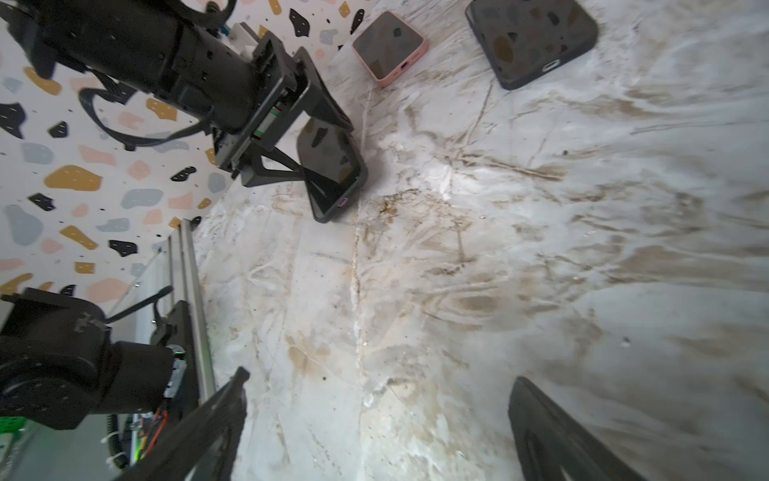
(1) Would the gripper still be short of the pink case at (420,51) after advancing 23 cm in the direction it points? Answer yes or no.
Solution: Yes.
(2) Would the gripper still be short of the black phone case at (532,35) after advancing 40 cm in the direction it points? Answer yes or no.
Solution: No.
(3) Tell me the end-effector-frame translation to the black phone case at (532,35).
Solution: 5.5 in right, then 5.1 in up, then 8.9 in forward.
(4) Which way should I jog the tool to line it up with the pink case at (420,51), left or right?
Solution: Right.
